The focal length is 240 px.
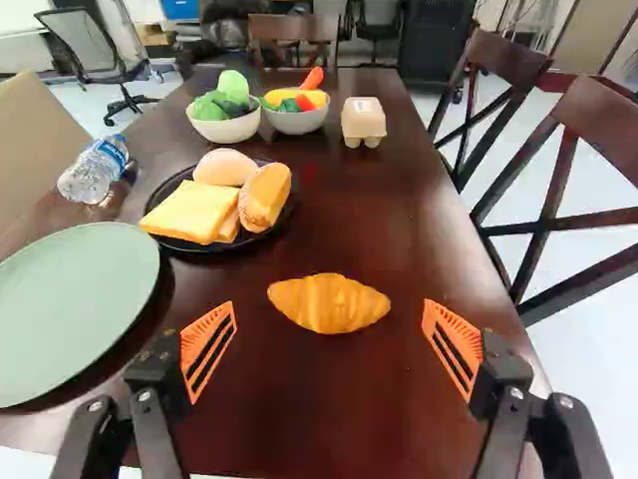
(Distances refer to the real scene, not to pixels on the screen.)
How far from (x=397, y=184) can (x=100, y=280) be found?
485 millimetres

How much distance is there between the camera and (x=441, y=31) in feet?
7.82

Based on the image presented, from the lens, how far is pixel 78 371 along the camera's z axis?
23.4 centimetres

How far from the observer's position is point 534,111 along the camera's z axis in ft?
8.04

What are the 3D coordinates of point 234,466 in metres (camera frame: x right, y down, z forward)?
(-0.081, 0.186, 0.204)

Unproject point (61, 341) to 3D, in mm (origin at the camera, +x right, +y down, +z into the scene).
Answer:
(-302, 102, 262)

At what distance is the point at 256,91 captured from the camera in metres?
0.78

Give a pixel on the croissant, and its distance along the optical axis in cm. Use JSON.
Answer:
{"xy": [330, 303], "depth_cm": 25.4}

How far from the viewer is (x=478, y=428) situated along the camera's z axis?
0.711ft

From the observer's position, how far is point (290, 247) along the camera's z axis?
35.8 centimetres

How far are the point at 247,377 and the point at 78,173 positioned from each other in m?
0.44

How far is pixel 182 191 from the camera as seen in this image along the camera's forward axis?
383 mm

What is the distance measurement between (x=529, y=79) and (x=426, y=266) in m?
0.60

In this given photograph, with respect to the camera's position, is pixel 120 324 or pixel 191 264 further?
pixel 191 264

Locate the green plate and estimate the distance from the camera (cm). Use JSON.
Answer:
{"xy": [75, 303], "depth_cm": 29.3}

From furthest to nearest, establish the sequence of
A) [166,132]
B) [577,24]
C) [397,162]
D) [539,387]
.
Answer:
[577,24]
[166,132]
[397,162]
[539,387]

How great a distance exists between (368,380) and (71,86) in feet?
16.62

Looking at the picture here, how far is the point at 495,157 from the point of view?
6.112 feet

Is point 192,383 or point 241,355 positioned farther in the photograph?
point 241,355
